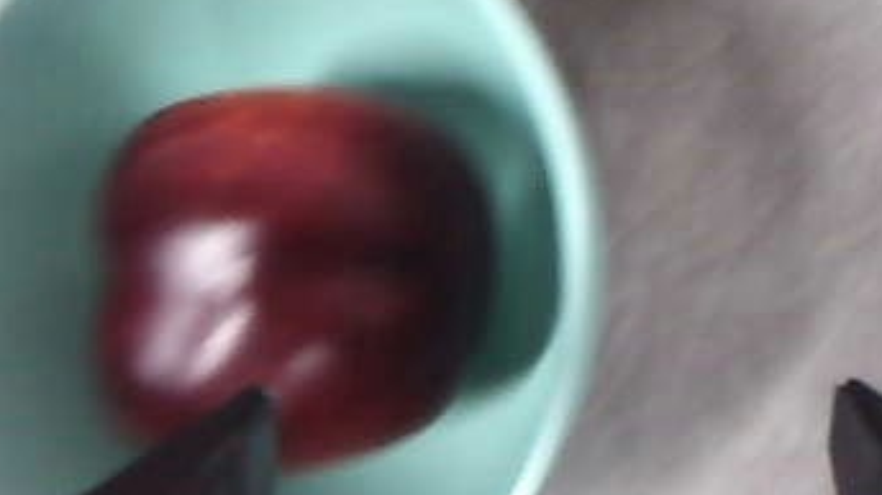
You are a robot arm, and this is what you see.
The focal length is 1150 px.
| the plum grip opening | 0.059 metres |
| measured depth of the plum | 0.168 metres |
